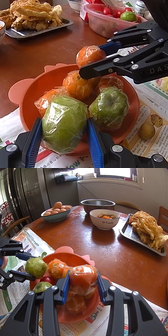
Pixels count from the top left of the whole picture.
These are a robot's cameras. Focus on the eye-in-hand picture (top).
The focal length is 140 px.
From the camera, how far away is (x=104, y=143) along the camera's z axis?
8.4cm

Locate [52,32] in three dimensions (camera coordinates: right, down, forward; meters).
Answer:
(-0.085, -0.148, 0.374)

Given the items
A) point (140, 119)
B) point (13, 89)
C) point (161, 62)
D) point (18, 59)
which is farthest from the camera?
point (18, 59)

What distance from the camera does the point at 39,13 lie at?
334mm

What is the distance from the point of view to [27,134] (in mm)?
89

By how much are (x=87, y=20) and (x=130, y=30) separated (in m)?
0.319

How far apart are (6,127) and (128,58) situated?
0.160 meters

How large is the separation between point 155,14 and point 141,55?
6.7 centimetres

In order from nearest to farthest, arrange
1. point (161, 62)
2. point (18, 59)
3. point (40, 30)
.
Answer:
1. point (161, 62)
2. point (18, 59)
3. point (40, 30)

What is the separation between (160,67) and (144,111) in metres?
0.104

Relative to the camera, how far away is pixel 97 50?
0.178 m

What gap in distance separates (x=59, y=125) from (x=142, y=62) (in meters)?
0.096

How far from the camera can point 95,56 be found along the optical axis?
17.5 cm

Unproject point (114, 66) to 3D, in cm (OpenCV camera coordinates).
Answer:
(3.3, -1.9, 14.9)

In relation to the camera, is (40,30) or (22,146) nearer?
(22,146)

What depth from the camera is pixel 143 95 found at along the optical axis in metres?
0.233

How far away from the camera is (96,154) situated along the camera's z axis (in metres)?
0.080

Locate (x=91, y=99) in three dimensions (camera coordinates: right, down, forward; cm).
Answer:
(1.0, 2.0, 18.1)

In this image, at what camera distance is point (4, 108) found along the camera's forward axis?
16.7 centimetres

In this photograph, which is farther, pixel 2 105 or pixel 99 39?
pixel 99 39

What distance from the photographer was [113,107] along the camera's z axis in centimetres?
13.3

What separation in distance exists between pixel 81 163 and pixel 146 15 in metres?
0.679

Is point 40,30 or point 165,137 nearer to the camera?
point 165,137
